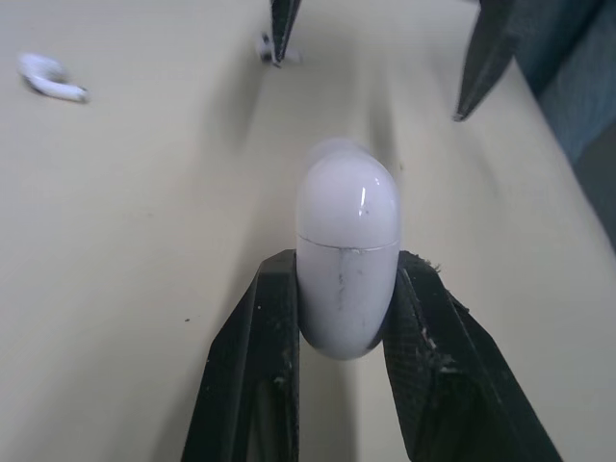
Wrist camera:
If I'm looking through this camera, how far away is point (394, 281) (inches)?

It's about 3.0 inches away.

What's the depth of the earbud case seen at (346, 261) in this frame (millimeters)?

69 millimeters from the camera.

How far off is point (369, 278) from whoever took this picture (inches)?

Approximately 2.8 inches.

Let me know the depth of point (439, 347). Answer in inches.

It's about 2.4 inches away.

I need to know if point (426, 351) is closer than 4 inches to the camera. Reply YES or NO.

YES

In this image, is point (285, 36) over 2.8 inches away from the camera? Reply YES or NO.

YES

